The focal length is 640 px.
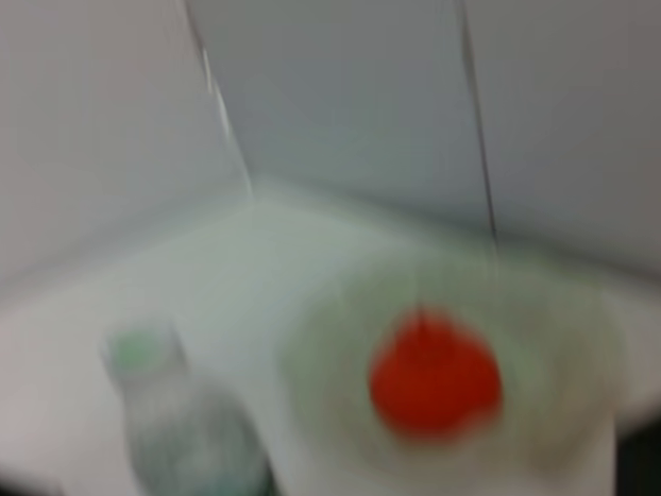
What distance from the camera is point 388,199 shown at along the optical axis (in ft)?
2.273

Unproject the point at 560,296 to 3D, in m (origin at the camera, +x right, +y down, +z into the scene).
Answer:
(0.182, 0.039, 0.509)

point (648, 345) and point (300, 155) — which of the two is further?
point (300, 155)

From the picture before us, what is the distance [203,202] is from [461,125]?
1.384 feet

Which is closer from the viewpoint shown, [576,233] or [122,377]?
[122,377]

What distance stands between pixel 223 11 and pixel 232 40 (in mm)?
33

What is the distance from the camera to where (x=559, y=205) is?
53.0 cm

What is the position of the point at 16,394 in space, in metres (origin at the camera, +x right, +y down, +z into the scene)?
(-0.286, 0.134, 0.596)

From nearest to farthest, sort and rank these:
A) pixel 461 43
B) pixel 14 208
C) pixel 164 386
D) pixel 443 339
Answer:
pixel 164 386, pixel 443 339, pixel 461 43, pixel 14 208

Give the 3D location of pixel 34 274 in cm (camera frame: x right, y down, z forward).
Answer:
(-34.6, 3.1, 76.3)

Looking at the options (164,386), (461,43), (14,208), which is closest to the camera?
(164,386)

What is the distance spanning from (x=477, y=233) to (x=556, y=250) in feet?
0.278

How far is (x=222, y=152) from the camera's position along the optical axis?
34.37 inches

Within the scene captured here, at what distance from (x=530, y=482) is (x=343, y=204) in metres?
0.440

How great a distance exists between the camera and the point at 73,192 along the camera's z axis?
0.763 m

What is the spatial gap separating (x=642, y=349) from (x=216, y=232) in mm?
530

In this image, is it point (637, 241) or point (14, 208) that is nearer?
point (637, 241)

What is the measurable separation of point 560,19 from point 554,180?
0.127m

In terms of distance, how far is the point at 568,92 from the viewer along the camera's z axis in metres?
0.475

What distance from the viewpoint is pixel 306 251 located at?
0.719 m

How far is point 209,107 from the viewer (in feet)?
2.775

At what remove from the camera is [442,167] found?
0.610 m

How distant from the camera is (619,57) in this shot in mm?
434
